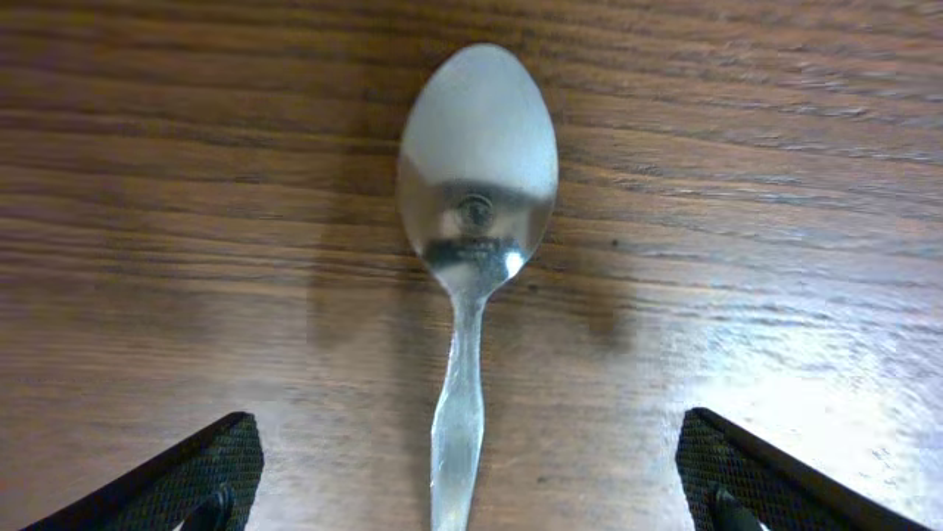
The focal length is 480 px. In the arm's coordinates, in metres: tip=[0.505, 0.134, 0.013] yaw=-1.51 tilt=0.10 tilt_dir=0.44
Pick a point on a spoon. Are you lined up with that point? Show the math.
Spoon: at (476, 182)
Where the gripper would land: (470, 408)
Error right in the picture ≈ 0.000 m
Error up in the picture ≈ 0.049 m
Picture right, in the arm's axes = (cos(yaw), sin(yaw)) = (cos(-1.51), sin(-1.51)) = (0.061, -0.998)
Picture up, in the arm's axes = (-sin(yaw), cos(yaw)) = (0.998, 0.061)
Move = error right × picture right + error up × picture up = 0.000 × (0.061, -0.998) + 0.049 × (0.998, 0.061) = (0.049, 0.003) m
New position = tip + move = (0.505, 0.134) + (0.049, 0.003) = (0.554, 0.137) m
Length of the move = √(0.049² + 0.003²) = 0.049 m
Lined up (within 0.02 m)? 0.049 ≥ 0.02, so no
